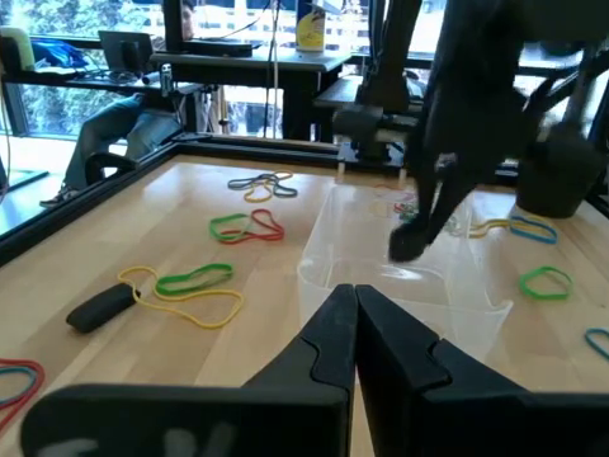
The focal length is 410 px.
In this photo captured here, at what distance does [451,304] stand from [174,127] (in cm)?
219.2

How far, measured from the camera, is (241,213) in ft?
1.772

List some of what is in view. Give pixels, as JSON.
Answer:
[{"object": "clear bin", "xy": [391, 272]}]

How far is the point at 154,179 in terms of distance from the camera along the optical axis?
64.3 cm

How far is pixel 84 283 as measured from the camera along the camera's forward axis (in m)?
0.382

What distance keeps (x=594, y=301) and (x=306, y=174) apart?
0.446m

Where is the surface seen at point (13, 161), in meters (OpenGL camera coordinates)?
(-2.434, 0.556, -3.412)

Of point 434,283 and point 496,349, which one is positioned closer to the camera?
point 496,349

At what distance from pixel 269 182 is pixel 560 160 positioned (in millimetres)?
444

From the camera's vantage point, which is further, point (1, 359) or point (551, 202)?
point (551, 202)

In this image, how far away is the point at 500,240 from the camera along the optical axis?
51.3cm

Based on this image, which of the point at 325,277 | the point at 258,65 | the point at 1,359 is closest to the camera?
the point at 1,359

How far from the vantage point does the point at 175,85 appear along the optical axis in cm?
111.6

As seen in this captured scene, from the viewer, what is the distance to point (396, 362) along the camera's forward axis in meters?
0.068

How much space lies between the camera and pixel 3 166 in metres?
2.922

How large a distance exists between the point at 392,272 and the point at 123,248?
11.41 inches

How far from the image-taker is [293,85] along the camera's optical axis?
102.5 cm

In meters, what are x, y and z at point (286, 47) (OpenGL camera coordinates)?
(-0.055, 0.534, -1.216)
